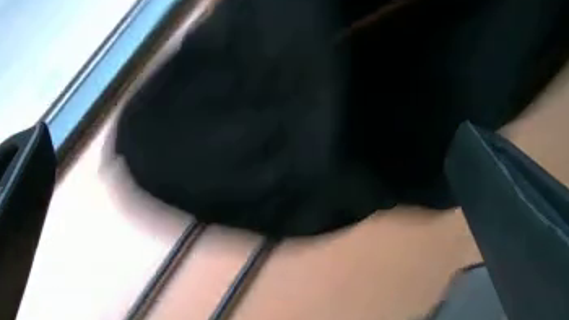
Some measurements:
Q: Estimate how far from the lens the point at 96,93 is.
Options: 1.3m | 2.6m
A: 1.3m
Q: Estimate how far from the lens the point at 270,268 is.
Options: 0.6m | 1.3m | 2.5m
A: 1.3m
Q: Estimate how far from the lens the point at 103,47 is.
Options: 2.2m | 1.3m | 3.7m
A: 1.3m
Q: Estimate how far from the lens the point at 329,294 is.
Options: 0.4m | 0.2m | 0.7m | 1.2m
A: 1.2m
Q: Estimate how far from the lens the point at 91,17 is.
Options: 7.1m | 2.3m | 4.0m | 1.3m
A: 1.3m
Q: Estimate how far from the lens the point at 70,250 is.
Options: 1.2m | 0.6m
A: 1.2m
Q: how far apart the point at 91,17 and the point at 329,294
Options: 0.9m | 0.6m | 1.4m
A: 0.9m
